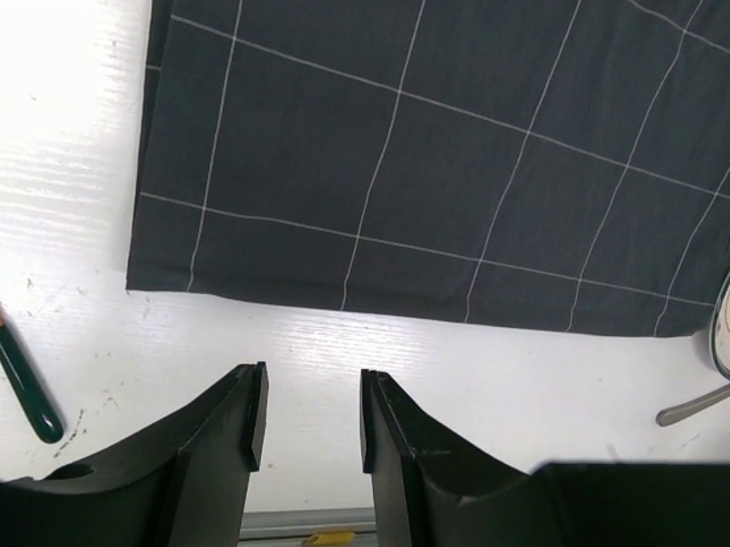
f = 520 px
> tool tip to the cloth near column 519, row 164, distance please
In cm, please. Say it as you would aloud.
twenty-seven centimetres
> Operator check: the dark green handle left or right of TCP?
left
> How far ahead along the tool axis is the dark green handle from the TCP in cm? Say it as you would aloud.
seven centimetres
